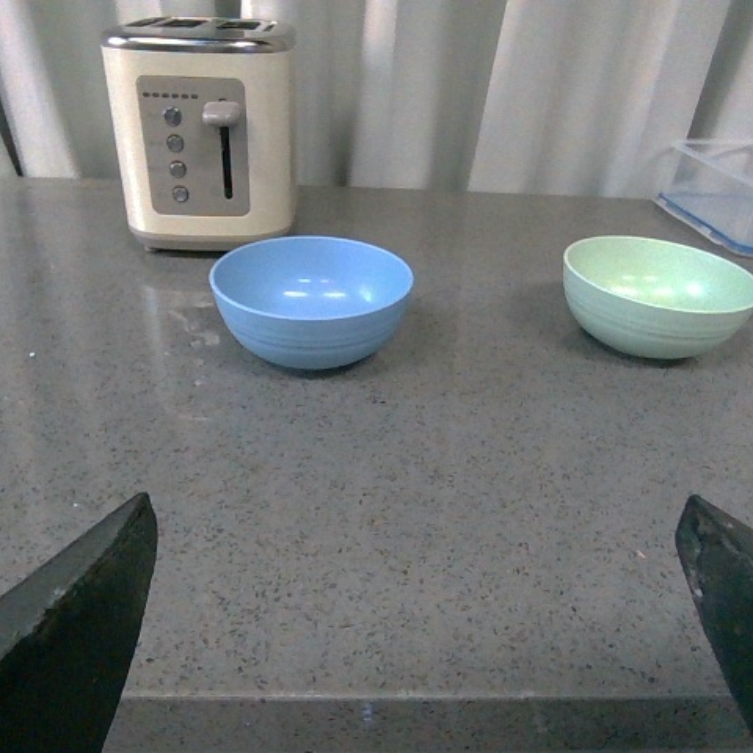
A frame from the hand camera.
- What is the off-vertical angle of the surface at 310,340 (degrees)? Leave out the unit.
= 17
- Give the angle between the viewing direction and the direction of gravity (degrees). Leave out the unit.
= 59
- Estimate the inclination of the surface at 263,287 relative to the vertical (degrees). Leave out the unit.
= 24
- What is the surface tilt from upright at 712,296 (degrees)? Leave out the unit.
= 32
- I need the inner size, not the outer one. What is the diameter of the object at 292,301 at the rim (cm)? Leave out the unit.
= 13
